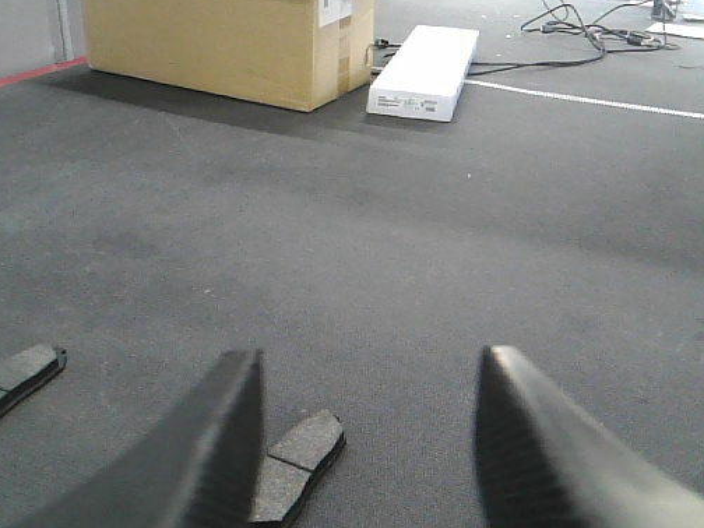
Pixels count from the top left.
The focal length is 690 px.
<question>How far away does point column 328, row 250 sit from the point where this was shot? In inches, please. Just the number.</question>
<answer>28</answer>
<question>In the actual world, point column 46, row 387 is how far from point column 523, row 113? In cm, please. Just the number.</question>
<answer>90</answer>
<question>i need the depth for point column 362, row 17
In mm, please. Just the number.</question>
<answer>1189</answer>
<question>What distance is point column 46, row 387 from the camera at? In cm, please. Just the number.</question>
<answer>51</answer>
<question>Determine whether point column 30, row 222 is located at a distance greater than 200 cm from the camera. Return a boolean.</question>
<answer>false</answer>
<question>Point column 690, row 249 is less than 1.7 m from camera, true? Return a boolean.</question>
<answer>true</answer>
